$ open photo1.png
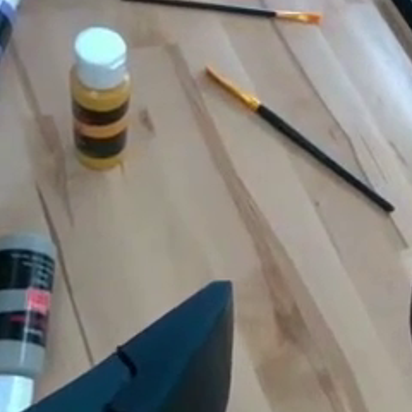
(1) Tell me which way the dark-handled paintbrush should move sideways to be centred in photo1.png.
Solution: left
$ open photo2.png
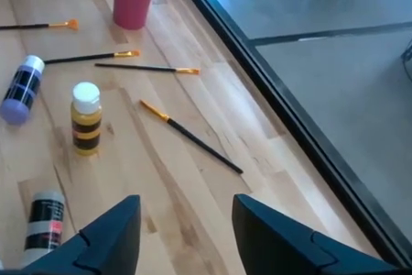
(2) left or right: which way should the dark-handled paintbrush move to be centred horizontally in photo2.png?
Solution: right
